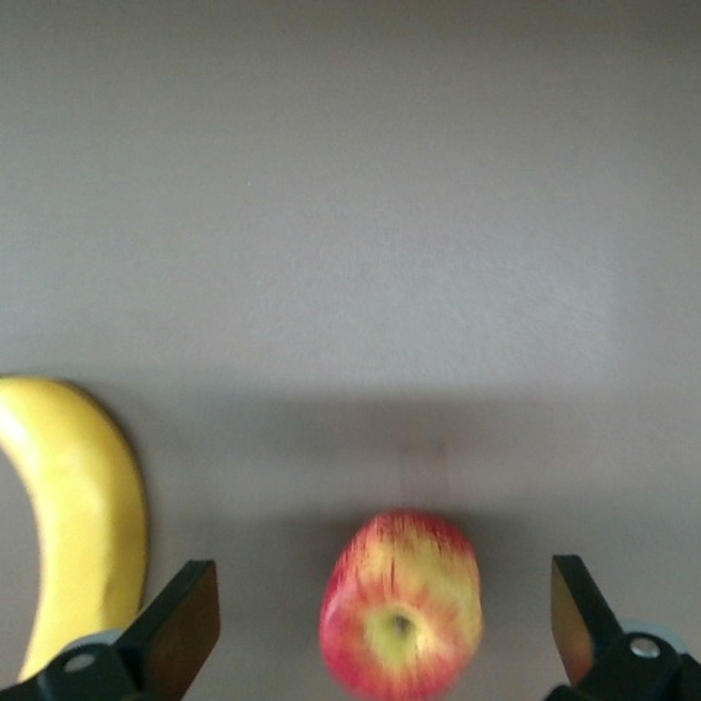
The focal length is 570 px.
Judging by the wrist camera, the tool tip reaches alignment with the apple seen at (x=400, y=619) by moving down.
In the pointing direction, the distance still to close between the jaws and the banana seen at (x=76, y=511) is 8.0 cm.
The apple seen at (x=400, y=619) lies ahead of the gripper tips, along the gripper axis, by 6.5 cm.
